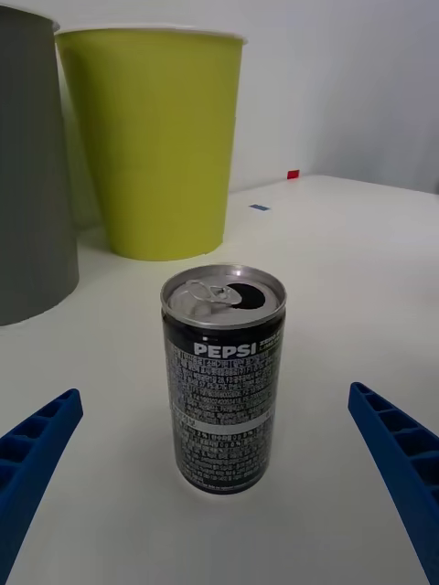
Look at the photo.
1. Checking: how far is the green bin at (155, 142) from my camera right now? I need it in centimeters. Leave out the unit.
36.2
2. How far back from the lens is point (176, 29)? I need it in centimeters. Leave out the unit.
31.0
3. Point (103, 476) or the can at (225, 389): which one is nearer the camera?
can at (225, 389)
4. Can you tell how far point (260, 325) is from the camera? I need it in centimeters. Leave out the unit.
13.1
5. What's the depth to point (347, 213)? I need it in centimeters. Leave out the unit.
60.5
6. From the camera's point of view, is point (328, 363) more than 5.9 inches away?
yes
